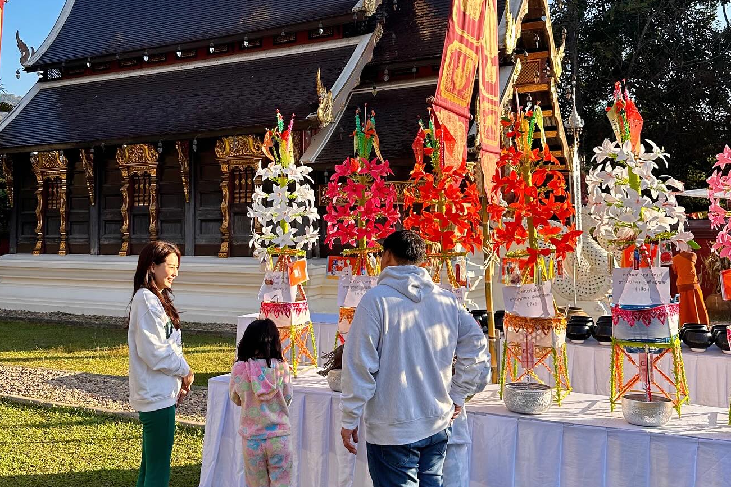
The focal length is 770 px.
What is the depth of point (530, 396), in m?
4.09
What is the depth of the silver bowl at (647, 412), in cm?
381.1
